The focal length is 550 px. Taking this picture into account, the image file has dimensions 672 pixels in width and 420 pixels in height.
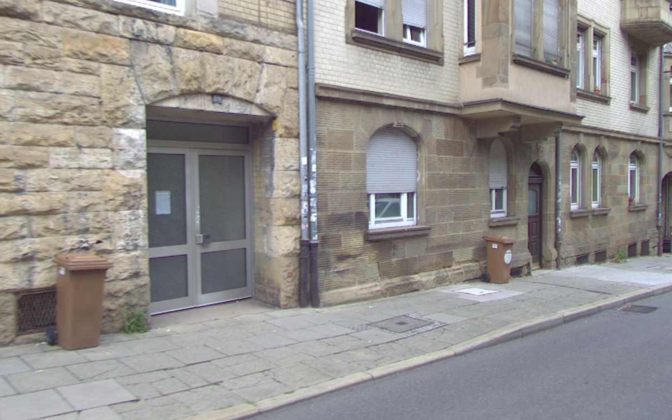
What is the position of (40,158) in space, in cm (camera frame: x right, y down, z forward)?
(-306, -51, 532)

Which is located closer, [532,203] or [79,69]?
[79,69]

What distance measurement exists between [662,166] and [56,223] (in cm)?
2053

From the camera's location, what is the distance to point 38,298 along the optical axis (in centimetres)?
550

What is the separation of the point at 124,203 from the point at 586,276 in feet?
34.3

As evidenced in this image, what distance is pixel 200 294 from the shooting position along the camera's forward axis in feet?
25.0

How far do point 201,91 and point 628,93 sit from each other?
15.2m

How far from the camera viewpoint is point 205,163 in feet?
24.9

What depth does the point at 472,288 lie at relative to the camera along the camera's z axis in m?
10.3

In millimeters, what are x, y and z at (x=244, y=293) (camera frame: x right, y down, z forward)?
(-1401, 1223, 8207)

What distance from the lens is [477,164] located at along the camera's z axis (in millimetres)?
11443

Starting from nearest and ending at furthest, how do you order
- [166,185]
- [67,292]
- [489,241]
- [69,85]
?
[67,292]
[69,85]
[166,185]
[489,241]

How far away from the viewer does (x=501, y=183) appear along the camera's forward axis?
12593 millimetres

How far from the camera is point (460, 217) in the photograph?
11.0 m

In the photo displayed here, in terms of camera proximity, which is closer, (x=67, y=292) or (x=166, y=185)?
(x=67, y=292)

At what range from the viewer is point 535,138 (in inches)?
504

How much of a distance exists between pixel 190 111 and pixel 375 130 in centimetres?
340

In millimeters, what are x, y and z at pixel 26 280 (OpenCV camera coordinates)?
(-3174, 695, 5271)

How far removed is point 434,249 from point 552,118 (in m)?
4.34

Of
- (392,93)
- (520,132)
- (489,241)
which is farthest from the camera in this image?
(520,132)

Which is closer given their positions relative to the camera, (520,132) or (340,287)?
(340,287)

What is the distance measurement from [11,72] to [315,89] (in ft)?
13.5

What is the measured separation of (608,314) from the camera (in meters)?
9.16
